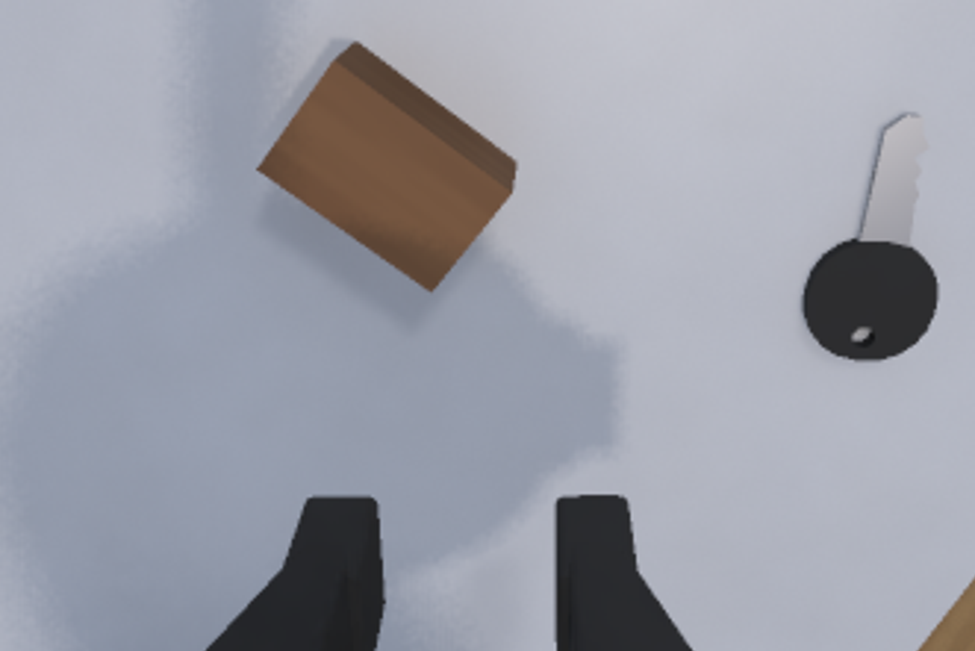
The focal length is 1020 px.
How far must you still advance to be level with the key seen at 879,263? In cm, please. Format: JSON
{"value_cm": 4.8}

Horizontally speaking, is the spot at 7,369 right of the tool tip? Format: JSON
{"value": false}

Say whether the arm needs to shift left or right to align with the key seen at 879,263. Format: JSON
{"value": "right"}

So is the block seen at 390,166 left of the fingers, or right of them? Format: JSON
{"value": "left"}

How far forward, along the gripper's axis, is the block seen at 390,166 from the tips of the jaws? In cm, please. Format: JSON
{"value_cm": 3.6}

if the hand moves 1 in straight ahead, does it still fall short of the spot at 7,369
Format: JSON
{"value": true}

